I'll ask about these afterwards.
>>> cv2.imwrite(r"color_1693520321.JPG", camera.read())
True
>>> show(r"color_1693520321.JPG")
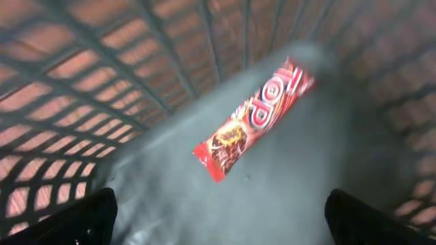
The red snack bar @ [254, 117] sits 19 centimeters from the gripper's fingertips.
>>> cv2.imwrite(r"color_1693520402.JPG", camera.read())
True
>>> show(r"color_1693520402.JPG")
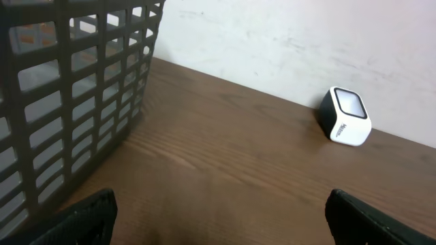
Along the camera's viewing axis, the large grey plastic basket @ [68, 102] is 16 centimeters out.
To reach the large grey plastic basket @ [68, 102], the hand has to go left.
